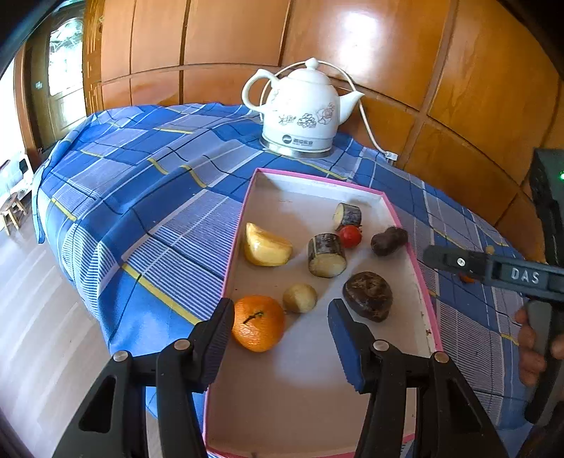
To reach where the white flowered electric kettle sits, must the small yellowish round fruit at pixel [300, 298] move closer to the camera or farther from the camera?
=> farther
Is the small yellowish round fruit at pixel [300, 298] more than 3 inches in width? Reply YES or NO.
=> NO
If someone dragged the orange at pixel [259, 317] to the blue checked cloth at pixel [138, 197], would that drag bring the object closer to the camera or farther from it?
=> farther
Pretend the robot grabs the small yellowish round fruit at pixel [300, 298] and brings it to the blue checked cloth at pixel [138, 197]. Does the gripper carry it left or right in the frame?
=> left
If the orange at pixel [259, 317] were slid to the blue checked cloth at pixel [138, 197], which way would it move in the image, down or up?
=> up
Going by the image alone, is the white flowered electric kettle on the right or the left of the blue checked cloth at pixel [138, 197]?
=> right
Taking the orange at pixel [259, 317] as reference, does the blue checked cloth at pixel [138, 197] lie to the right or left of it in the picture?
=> left
